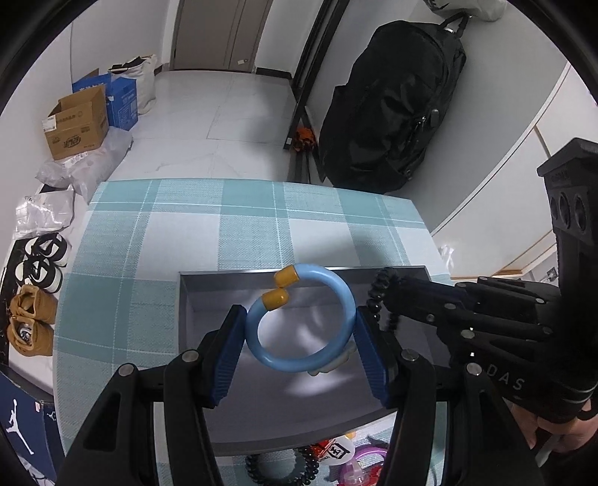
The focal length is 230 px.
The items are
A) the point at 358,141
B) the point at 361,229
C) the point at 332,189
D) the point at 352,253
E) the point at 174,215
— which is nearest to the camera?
the point at 174,215

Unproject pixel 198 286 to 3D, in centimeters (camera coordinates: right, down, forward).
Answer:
(-6.1, 2.0, 13.2)

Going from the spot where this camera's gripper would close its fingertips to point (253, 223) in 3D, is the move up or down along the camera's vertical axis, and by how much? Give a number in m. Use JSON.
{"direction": "up", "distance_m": 0.066}

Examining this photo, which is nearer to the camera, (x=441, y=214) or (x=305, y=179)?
(x=441, y=214)

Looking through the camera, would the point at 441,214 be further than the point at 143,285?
Yes

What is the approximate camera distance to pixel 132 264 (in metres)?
0.161

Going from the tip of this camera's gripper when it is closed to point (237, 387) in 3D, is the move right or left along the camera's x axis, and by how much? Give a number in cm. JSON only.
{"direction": "left", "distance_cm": 4.2}

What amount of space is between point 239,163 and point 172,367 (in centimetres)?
97.0

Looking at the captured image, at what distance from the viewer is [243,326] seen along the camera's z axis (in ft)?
0.347

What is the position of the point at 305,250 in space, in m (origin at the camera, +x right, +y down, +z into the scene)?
(0.007, -0.004, 0.225)

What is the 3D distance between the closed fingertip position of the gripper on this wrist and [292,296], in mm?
40

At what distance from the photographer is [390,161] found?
39.3cm

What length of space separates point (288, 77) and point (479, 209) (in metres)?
2.246

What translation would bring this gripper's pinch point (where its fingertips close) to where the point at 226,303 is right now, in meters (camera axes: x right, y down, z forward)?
(-0.051, -0.001, 0.026)

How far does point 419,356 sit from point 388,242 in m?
0.208

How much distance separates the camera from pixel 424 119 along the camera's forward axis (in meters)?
0.309

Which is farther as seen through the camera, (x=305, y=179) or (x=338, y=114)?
(x=305, y=179)

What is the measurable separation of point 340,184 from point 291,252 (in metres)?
0.327

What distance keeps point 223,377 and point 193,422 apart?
29mm

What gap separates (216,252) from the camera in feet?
0.642

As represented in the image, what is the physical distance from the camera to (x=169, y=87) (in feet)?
3.927

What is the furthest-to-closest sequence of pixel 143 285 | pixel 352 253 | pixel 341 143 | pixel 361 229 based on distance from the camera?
pixel 341 143 → pixel 361 229 → pixel 352 253 → pixel 143 285

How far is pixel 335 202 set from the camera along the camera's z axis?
277 millimetres

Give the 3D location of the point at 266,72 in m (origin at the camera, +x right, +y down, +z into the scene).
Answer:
(-0.313, -1.782, 1.715)

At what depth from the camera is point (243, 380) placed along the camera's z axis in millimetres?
142

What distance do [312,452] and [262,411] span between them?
4.7 cm

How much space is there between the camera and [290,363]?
0.357ft
